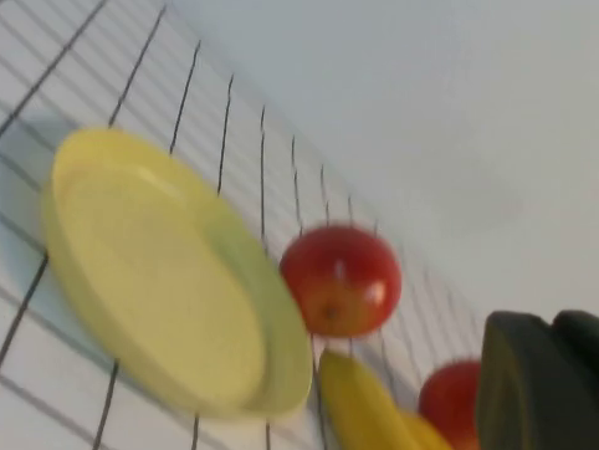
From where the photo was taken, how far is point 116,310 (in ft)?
1.093

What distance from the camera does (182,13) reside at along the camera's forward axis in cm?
72.1

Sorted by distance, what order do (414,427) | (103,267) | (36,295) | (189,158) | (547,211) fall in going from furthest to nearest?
(547,211) → (189,158) → (414,427) → (103,267) → (36,295)

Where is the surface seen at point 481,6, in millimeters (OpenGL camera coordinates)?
(173, 209, -729)

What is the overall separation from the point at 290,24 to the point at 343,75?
0.076 m

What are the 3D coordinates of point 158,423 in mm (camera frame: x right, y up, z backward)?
(-59, -82, -312)

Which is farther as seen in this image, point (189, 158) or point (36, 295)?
point (189, 158)

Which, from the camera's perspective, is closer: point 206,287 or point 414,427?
point 206,287

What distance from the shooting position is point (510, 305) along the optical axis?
0.930 meters

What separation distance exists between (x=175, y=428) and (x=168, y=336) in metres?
0.049

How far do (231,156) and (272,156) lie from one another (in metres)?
0.088

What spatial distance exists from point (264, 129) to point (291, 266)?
0.879 feet

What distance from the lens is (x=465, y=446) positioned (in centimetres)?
49.2

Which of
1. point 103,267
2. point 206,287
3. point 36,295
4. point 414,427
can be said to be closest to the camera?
point 36,295

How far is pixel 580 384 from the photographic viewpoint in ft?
0.296

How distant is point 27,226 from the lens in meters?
0.324

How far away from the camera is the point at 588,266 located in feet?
2.968

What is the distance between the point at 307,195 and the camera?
2.251 ft

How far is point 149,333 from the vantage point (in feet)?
1.126

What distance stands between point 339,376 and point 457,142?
17.06 inches

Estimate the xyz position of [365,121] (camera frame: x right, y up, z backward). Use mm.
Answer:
(70, 109, -792)

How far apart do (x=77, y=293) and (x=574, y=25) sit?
60.5cm

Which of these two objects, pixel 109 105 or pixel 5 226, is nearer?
pixel 5 226
